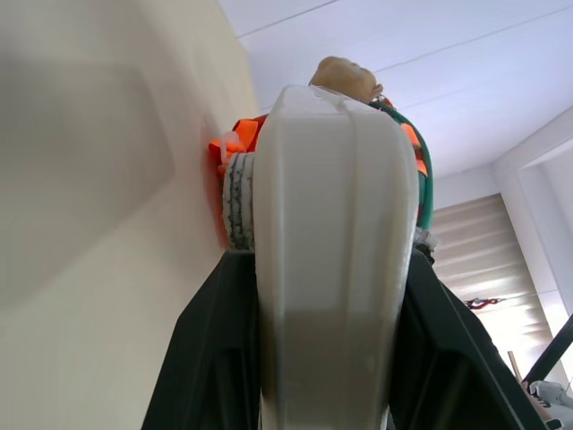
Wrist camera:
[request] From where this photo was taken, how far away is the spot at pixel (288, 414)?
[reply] Looking through the camera, the spot at pixel (288, 414) is about 7.0 centimeters away.
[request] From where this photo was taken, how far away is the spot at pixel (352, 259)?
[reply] Looking through the camera, the spot at pixel (352, 259) is about 6.1 centimeters away.
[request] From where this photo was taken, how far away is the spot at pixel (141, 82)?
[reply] Looking through the camera, the spot at pixel (141, 82) is about 24.5 centimeters away.
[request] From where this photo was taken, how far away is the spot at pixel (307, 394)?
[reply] Looking through the camera, the spot at pixel (307, 394) is about 6.8 centimeters away.
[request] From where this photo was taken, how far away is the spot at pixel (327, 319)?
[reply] Looking through the camera, the spot at pixel (327, 319) is about 6.2 centimeters away.
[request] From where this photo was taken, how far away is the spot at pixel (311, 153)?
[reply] Looking through the camera, the spot at pixel (311, 153) is about 6.0 centimeters away.
